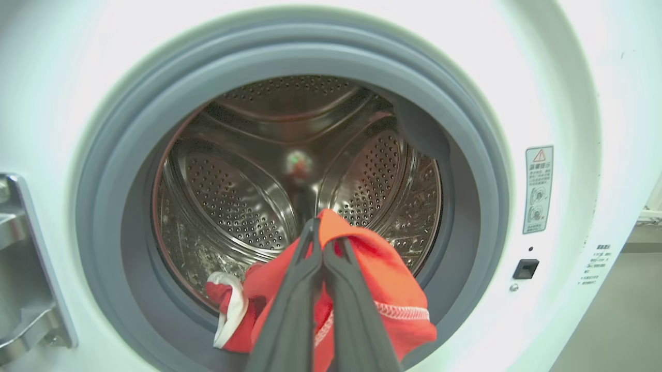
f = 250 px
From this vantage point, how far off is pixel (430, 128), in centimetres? roughly 20.7 centimetres
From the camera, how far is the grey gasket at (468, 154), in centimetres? roughly 17.9 centimetres
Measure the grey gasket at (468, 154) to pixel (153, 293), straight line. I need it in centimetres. roughly 27.0 centimetres
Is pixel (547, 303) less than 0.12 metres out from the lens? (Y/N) N
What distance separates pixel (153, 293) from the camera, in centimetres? roughly 20.7 centimetres
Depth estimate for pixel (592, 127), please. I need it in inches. roughly 7.0 inches
